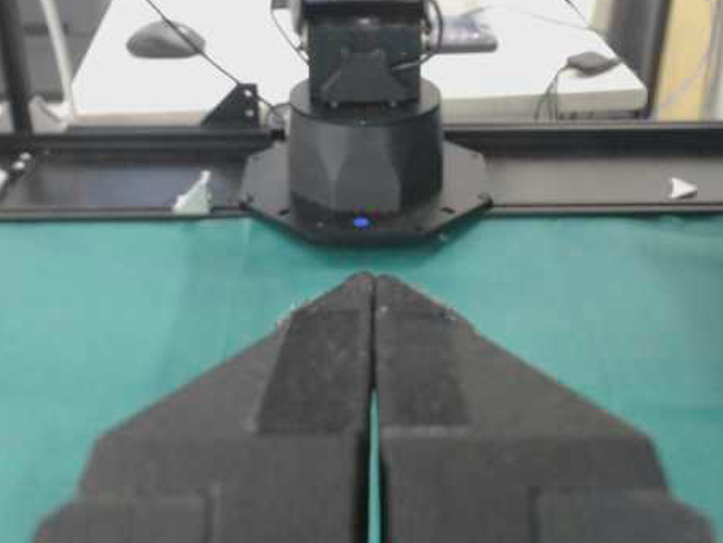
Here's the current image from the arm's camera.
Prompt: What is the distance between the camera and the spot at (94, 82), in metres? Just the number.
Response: 1.118

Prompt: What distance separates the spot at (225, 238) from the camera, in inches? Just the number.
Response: 31.2

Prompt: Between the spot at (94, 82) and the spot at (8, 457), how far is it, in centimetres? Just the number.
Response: 63.3

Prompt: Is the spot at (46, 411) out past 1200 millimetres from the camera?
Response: no

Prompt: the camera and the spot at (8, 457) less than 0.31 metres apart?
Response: no

